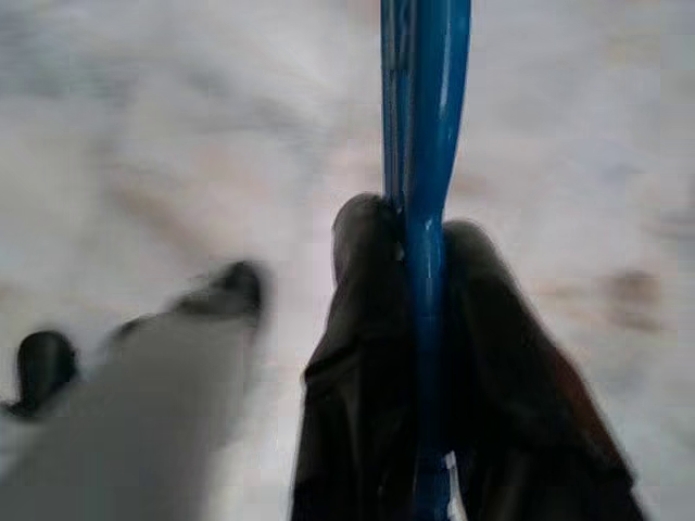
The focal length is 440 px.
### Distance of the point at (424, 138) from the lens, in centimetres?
6.6

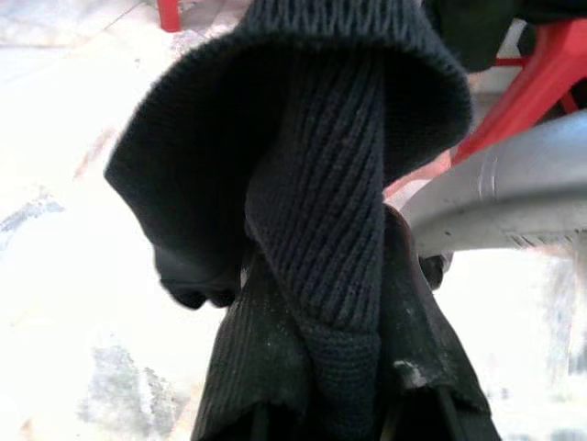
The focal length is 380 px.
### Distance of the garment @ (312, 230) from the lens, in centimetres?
5.7

